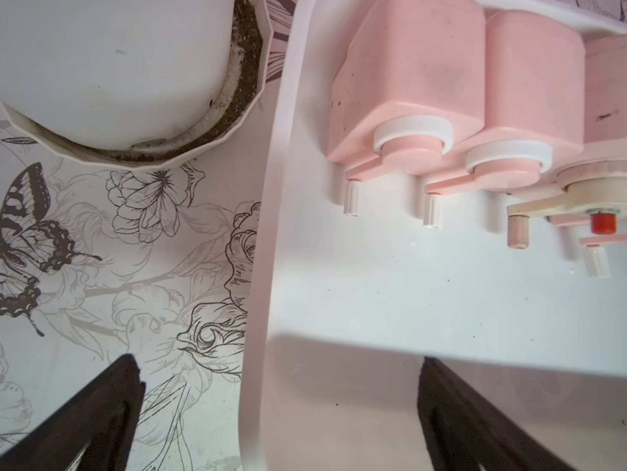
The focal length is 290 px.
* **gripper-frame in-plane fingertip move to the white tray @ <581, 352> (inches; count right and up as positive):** (8.4, -3.4)
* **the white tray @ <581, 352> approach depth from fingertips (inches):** 3.0
